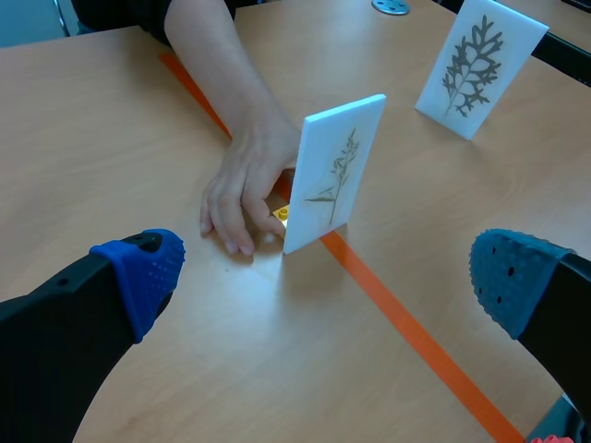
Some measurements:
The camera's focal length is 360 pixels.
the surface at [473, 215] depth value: 396 mm
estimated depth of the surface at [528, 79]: 605 mm
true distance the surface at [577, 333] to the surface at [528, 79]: 676 mm
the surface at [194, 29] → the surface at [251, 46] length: 170 mm
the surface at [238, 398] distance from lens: 258 mm
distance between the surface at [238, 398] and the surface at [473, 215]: 304 mm
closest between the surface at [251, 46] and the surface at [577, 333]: The surface at [577, 333]
